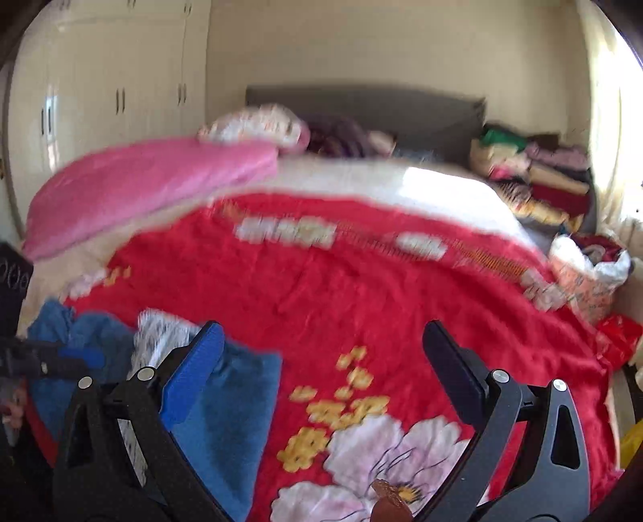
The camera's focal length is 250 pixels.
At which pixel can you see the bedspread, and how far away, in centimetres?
362,288, 34 centimeters
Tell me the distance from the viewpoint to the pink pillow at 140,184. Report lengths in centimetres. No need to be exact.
58
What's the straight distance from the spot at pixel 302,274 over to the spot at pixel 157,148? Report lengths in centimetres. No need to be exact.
88
